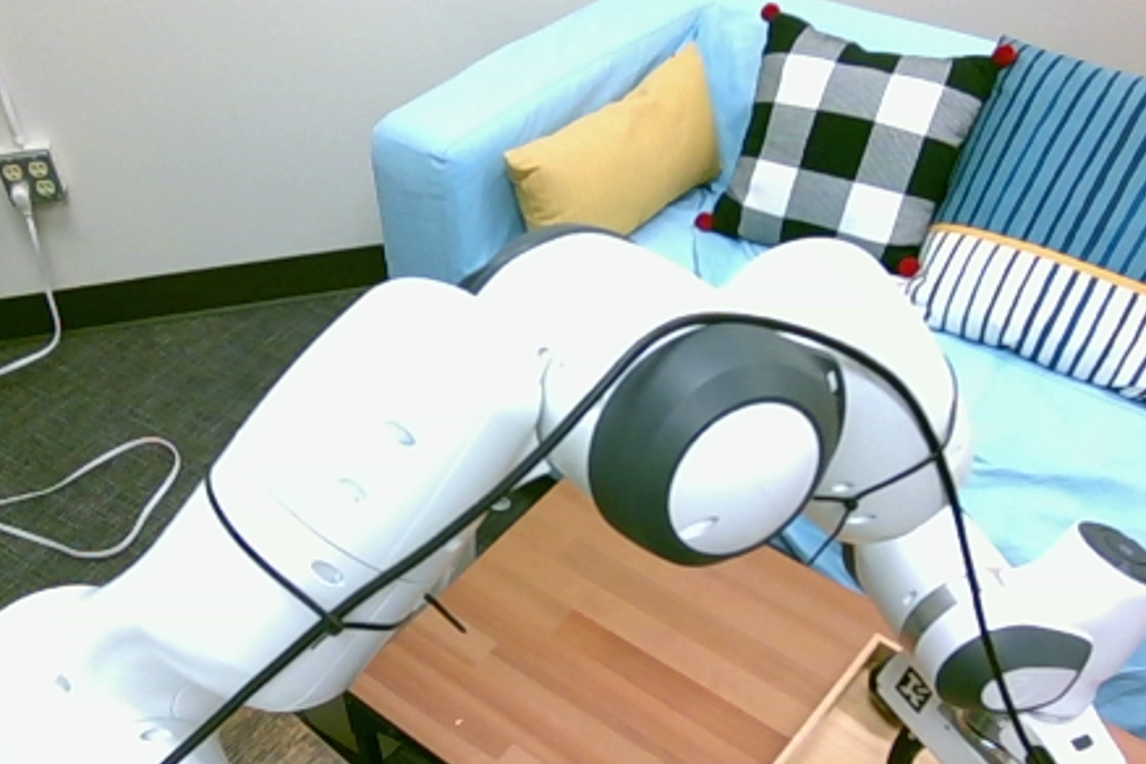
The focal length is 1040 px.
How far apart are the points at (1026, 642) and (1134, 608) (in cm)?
8.6
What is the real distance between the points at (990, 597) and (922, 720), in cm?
22.6
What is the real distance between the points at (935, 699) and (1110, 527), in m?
0.214
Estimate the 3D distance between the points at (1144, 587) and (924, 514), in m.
0.252
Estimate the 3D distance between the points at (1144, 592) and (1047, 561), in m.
0.062
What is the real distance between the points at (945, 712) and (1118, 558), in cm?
21.9
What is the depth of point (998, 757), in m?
0.820
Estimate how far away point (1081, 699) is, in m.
0.755
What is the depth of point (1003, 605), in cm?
69.0
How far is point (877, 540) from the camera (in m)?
0.569
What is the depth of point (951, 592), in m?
0.710
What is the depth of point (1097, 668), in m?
0.728
